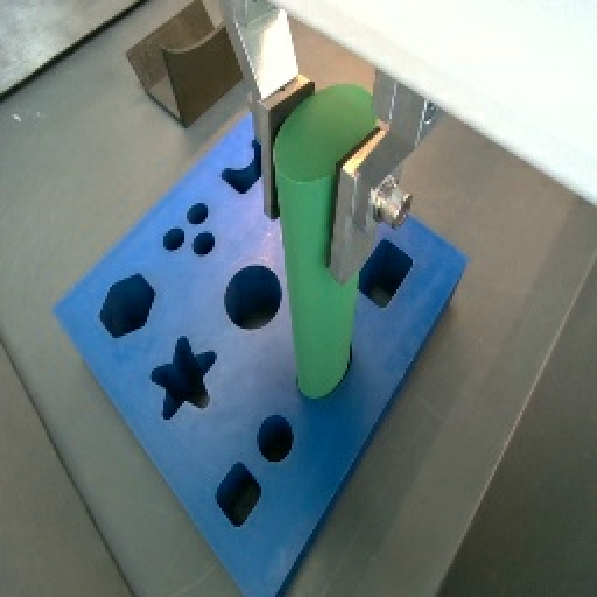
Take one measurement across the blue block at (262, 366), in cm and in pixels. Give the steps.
Physical size ≈ 23.2 cm
Endpoints: (96, 268), (371, 430)
Size in pixels = √((371 − 96)² + (430 − 268)²) = 319 px
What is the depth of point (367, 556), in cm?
24.3
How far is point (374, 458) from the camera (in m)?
0.268
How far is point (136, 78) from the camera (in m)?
0.483
